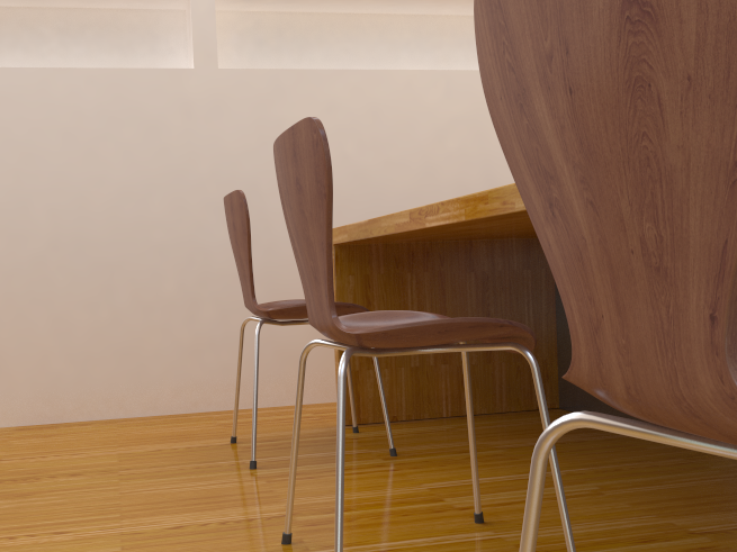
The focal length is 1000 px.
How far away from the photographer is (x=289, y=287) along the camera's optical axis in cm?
359

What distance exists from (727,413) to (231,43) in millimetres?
3446

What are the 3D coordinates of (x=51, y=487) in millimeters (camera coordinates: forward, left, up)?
(2312, 743, -495)

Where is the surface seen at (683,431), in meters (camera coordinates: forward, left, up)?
(0.61, -0.19, -0.10)

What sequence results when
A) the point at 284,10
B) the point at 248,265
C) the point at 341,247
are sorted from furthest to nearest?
1. the point at 284,10
2. the point at 341,247
3. the point at 248,265

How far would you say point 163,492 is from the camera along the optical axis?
220cm

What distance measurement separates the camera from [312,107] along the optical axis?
11.9 feet

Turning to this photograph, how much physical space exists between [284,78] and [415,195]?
0.64 m

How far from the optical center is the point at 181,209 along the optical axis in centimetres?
350

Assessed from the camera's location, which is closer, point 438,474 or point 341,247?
point 438,474

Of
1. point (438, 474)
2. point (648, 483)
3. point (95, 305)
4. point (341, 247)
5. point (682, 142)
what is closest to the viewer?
point (682, 142)

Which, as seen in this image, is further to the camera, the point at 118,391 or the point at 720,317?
the point at 118,391

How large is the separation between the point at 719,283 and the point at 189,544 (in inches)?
56.0

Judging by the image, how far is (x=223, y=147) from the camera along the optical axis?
11.6 feet

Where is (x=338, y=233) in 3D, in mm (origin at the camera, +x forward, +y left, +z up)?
(2965, 90, 126)

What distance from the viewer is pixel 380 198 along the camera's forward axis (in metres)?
3.68

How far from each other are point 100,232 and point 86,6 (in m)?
0.84

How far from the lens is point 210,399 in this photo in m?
3.52

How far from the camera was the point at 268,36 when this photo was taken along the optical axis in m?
3.80

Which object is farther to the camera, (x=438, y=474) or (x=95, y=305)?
(x=95, y=305)

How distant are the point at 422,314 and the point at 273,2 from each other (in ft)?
7.34

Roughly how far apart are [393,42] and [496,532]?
2570 millimetres

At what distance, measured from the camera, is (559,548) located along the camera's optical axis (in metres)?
1.64
